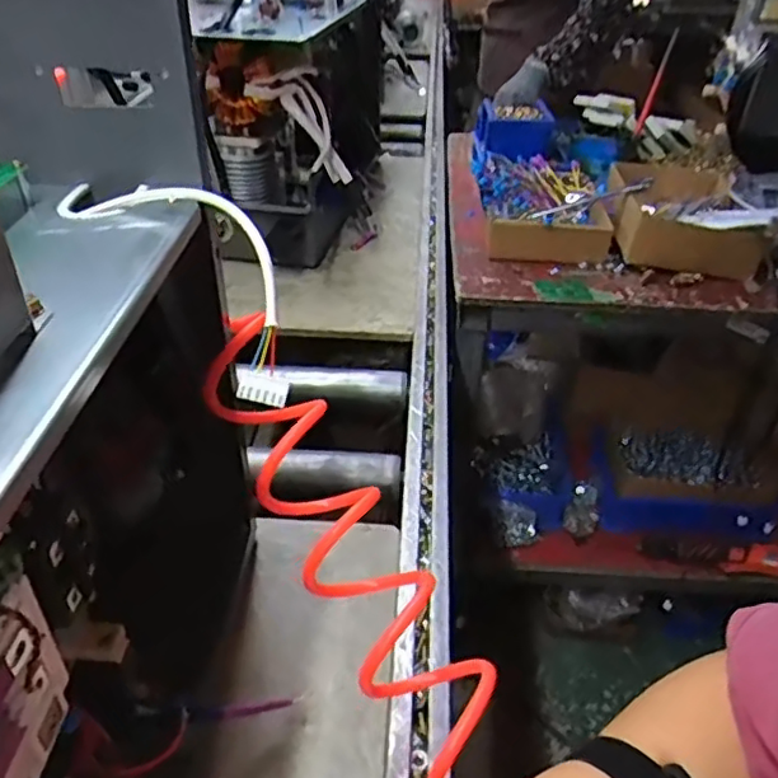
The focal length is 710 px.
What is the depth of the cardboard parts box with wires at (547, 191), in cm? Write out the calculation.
Edges: (481, 205), (604, 206)
Real span ≈ 17.5 cm
Apparent span = √((604 − 481)² + (206 − 205)²) = 123 px
Depth = focal length × real span / apparent span = 710 × 17.5 / 123 = 101.0 cm
